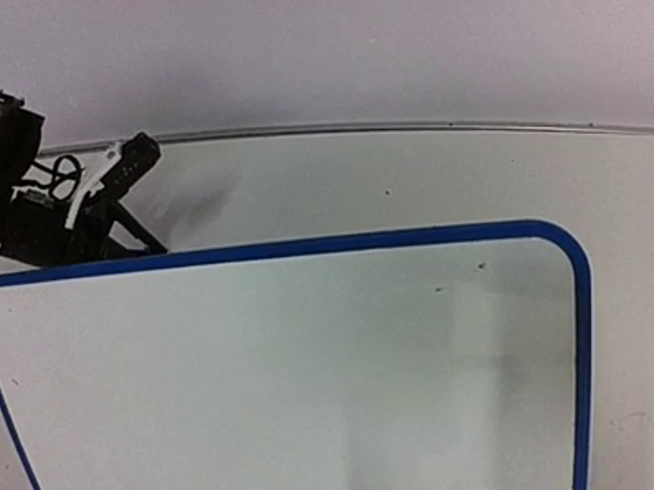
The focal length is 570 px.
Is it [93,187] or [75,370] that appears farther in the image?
[93,187]

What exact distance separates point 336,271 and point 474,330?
0.177ft

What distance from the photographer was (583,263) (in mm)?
178

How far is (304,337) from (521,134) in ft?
1.340

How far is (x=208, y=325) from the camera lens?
22.5cm

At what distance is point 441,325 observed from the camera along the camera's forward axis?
0.649ft

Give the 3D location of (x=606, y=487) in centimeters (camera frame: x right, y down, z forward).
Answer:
(16.7, 14.5, 29.0)

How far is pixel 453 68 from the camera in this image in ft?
1.848

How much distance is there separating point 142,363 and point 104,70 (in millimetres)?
585

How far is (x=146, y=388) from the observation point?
24.2cm

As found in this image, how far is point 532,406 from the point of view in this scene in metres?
0.195

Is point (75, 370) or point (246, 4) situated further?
point (246, 4)

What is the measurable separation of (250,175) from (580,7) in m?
0.374

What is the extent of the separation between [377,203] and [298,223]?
2.95 inches

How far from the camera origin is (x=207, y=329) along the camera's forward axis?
22.6 centimetres

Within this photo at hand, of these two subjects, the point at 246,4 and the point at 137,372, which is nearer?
the point at 137,372

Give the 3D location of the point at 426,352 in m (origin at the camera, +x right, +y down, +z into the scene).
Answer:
(0.036, 0.039, 0.202)

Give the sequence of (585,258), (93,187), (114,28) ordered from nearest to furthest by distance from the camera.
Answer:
1. (585,258)
2. (93,187)
3. (114,28)

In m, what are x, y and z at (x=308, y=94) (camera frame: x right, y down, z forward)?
(-0.024, -0.174, 0.646)

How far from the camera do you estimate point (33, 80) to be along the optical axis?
74.9 cm

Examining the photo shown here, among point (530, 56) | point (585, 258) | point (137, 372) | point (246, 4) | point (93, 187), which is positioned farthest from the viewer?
point (246, 4)

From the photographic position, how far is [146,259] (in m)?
0.225

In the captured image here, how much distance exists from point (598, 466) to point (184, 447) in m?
0.243
